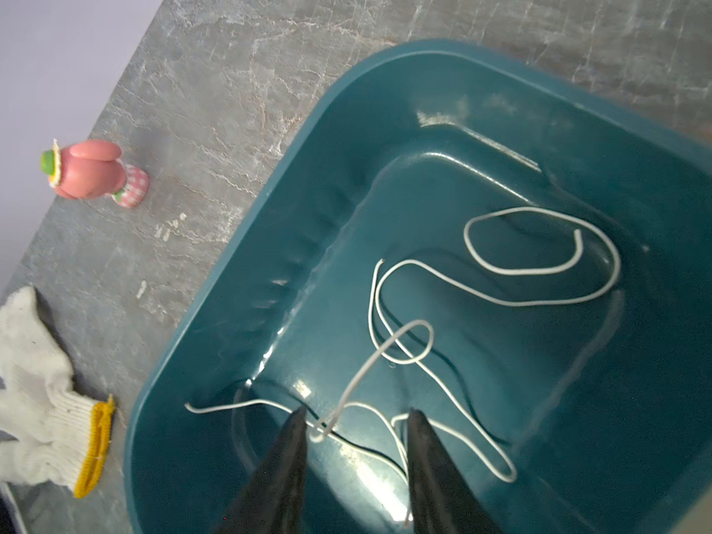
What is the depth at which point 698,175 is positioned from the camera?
0.084 m

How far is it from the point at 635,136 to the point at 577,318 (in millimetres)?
80

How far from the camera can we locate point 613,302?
5.26 inches

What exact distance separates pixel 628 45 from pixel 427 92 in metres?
0.110

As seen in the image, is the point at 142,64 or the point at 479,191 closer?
the point at 479,191

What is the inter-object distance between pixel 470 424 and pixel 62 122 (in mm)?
468

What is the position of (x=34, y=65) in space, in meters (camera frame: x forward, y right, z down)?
(0.286, -0.314, -0.185)

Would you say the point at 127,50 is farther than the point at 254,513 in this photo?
Yes

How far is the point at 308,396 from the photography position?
7.29 inches

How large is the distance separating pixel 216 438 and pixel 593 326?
212 mm

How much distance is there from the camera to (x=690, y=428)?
0.282ft

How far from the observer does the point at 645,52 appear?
0.468 feet

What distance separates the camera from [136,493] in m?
0.145

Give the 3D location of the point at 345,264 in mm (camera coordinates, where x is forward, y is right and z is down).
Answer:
(183, -6, -2)

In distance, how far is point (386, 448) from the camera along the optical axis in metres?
0.167

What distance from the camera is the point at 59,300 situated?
0.289 metres

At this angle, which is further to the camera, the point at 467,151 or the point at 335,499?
the point at 335,499
